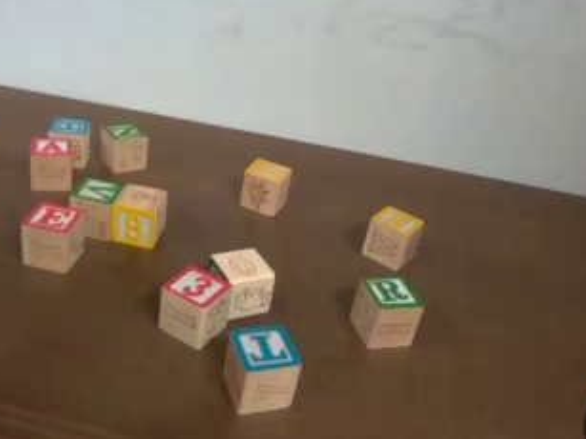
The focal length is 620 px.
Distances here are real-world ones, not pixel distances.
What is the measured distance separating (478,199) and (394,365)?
0.877ft

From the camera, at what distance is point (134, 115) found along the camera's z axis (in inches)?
24.20

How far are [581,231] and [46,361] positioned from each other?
0.468 m

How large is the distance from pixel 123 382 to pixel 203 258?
12.6cm

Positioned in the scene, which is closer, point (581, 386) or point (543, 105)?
point (581, 386)

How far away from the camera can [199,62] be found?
0.597 meters

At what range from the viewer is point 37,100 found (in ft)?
1.978

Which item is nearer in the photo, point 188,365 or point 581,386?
point 188,365

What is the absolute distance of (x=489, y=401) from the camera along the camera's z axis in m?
0.365

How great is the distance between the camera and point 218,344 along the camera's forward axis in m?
0.357

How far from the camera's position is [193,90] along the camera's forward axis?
61.3cm

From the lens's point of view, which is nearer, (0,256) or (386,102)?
(0,256)

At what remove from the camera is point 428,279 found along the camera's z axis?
1.510 ft

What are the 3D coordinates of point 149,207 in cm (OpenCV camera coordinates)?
(-9.8, -0.9, 41.4)

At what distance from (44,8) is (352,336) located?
0.437m

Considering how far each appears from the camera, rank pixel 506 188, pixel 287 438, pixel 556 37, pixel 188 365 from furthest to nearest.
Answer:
pixel 506 188 → pixel 556 37 → pixel 188 365 → pixel 287 438

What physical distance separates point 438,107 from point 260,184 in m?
0.219

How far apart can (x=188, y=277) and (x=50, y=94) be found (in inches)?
14.50

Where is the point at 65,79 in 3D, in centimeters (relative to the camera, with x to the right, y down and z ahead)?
(-23.4, -14.4, 61.5)

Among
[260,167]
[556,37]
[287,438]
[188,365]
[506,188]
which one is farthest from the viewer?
[506,188]

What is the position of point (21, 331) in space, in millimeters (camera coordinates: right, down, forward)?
(-152, 62, 336)

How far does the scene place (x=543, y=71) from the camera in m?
0.583

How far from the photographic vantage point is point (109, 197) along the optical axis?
41.3cm
